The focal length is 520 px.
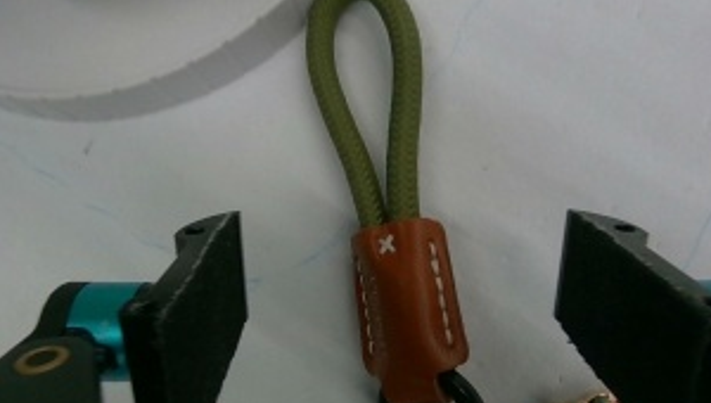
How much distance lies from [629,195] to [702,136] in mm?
23

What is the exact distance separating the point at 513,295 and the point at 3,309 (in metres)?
0.135

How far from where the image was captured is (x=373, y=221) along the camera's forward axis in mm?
122

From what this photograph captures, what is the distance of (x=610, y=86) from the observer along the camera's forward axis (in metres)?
0.130

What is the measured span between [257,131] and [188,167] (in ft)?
0.069

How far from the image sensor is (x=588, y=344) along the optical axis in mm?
84

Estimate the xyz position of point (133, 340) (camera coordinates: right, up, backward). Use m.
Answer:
(-0.027, -0.017, -0.062)

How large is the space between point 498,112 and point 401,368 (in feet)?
0.222

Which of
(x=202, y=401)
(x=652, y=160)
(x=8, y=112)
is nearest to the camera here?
(x=202, y=401)

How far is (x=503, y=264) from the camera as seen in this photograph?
0.124 metres

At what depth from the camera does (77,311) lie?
0.069 meters

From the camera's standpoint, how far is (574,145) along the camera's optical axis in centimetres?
12.8

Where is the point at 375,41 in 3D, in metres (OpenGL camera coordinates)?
(0.005, 0.042, -0.139)

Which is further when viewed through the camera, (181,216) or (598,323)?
(181,216)

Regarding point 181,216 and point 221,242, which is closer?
point 221,242

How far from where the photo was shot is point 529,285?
0.123 meters

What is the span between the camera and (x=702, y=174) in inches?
4.85

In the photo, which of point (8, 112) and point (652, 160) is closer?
point (652, 160)

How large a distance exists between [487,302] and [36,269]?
0.120m

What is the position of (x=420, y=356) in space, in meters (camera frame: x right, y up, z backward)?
(0.014, -0.033, -0.107)

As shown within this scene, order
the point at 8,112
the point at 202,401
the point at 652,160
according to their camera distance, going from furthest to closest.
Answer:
the point at 8,112
the point at 652,160
the point at 202,401

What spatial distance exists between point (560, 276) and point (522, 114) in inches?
2.06

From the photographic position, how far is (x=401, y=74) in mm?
128
